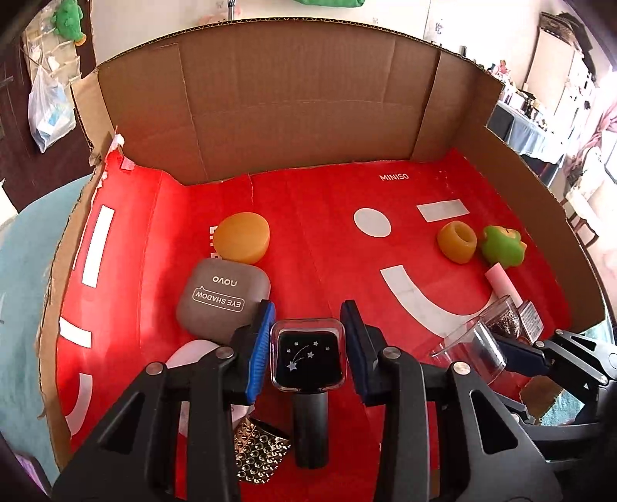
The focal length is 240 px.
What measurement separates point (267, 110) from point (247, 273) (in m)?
0.126

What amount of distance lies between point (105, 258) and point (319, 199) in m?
0.167

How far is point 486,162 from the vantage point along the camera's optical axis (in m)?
0.194

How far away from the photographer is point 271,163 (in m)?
0.206

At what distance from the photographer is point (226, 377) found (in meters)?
0.070

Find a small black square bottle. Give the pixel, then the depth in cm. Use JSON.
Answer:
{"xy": [307, 359], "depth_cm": 10.1}

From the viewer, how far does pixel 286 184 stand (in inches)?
7.97

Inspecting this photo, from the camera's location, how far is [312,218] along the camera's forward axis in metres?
0.180

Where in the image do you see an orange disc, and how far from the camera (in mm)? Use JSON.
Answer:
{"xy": [242, 238], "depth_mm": 145}

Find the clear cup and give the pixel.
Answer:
[471, 351]

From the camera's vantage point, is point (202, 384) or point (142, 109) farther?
point (142, 109)

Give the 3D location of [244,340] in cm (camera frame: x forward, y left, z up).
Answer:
(8.8, 2.5, -3.7)

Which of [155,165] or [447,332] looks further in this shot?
[155,165]

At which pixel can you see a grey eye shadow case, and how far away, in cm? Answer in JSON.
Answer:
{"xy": [222, 299], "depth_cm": 11.9}

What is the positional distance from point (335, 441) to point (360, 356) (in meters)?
0.061

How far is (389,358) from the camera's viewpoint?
74 mm

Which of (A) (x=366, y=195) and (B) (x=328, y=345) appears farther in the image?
(A) (x=366, y=195)

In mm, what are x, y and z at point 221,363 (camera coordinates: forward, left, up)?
(72, 30, -41)

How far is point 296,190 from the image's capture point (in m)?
0.198

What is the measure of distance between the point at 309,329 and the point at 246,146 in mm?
154

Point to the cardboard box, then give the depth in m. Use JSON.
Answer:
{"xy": [270, 97], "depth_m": 0.155}

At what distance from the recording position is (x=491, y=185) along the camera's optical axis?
7.70 inches

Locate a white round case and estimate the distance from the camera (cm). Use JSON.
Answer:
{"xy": [193, 353], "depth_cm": 9.6}
